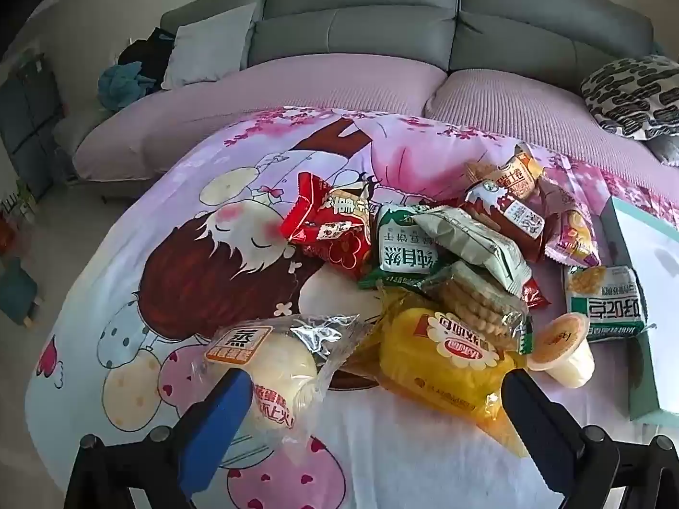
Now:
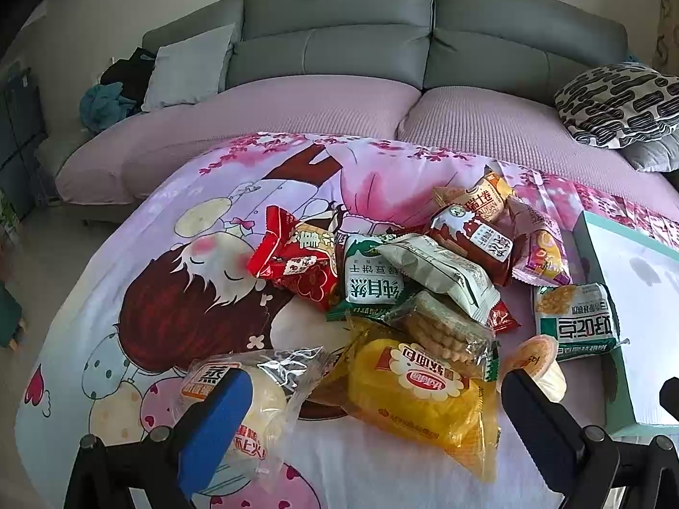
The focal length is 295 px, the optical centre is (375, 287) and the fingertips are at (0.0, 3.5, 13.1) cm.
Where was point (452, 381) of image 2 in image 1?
[488, 351]
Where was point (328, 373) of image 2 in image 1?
[361, 341]
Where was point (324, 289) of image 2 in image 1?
[357, 256]
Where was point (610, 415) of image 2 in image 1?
[634, 401]
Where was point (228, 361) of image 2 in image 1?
[257, 325]
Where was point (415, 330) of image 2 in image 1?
[450, 299]
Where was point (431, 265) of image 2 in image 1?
[468, 236]
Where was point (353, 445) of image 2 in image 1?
[383, 417]
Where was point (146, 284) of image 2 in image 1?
[169, 252]
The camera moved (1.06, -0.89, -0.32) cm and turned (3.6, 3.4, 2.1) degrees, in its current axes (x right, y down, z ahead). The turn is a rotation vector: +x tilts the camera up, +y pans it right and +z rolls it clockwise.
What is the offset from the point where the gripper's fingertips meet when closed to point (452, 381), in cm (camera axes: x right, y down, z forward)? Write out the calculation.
In image 1: (488, 351)
Lens distortion: too large to triangulate
Estimated depth ≈ 14.1 cm
Right of the camera ≈ 3.9 cm
Down from the camera ≈ 4.8 cm
Offset = (right, down, depth) − fingertips = (3.9, 4.8, 14.1) − (0.0, 3.5, 13.1) = (3.9, 1.3, 1.0) cm
Would closing now pinch that exact spot? maybe
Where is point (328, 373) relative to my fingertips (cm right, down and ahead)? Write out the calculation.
In image 1: (361, 341)
Lens distortion: too large to triangulate
Estimated depth ≈ 15.0 cm
Right of the camera ≈ -2.5 cm
Down from the camera ≈ 4.5 cm
Offset = (right, down, depth) − fingertips = (-2.5, 4.5, 15.0) − (0.0, 3.5, 13.1) = (-2.5, 1.0, 1.9) cm
Would closing now pinch that exact spot? no
